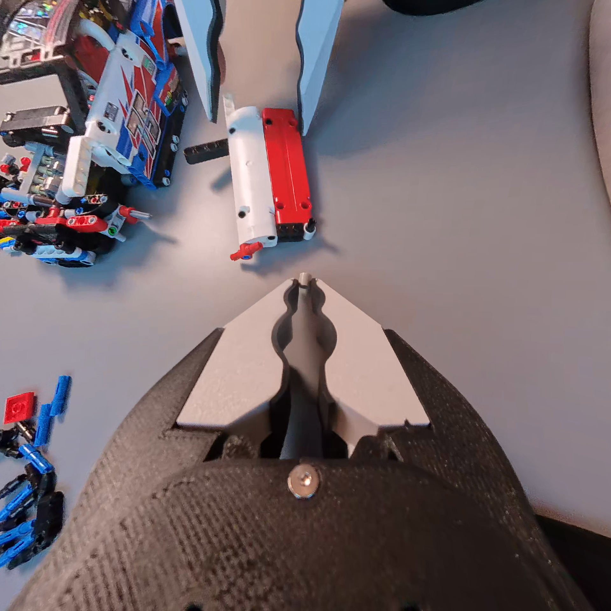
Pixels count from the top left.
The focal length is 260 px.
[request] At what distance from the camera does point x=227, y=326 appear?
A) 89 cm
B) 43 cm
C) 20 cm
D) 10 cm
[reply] D) 10 cm
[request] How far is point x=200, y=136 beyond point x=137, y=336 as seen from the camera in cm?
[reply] 4 cm
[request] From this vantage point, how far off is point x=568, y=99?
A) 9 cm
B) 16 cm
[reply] B) 16 cm
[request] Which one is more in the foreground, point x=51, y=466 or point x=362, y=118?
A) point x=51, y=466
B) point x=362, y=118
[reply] A) point x=51, y=466
